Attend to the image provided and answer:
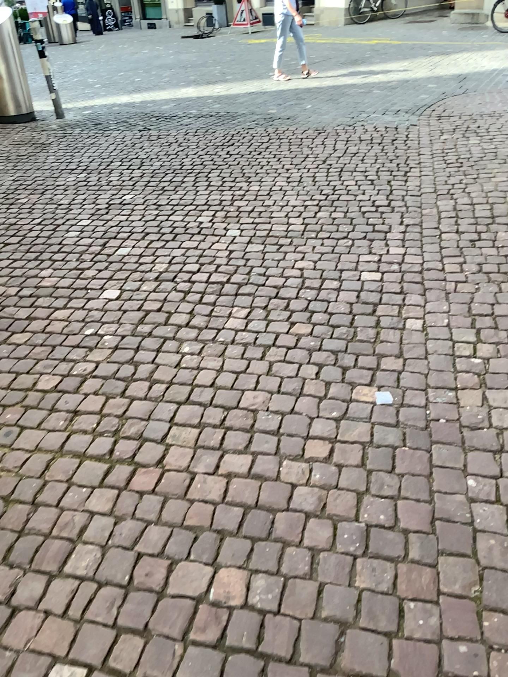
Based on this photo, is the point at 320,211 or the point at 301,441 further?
the point at 320,211

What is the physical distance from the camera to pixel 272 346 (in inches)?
100.0

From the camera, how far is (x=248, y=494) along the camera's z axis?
72.4 inches

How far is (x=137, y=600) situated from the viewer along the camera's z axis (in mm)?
1547

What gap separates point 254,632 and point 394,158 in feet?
13.9

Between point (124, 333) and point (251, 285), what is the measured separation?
734 mm

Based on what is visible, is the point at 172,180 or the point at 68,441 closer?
the point at 68,441

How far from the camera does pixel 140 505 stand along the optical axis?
183 centimetres

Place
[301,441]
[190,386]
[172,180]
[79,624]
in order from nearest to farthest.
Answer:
[79,624]
[301,441]
[190,386]
[172,180]

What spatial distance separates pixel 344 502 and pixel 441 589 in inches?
14.8

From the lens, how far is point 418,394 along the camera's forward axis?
7.16 ft

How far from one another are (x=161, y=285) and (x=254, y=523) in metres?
1.69

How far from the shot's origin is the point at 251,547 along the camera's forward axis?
5.45 feet

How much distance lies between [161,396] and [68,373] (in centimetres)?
49

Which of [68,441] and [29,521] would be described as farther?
[68,441]

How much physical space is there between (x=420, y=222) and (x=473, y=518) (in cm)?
231

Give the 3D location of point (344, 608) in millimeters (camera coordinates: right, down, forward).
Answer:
(239, 728, 1481)

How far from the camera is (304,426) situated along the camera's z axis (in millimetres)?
2086

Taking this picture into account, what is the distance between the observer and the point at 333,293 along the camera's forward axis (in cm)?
290

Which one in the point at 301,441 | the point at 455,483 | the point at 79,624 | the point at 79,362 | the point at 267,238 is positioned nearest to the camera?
the point at 79,624

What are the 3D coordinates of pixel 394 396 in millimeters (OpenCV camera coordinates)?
(547, 253, 2182)

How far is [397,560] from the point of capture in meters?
1.59

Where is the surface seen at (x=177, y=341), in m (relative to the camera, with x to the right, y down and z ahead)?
(-0.35, 0.05, 2.63)
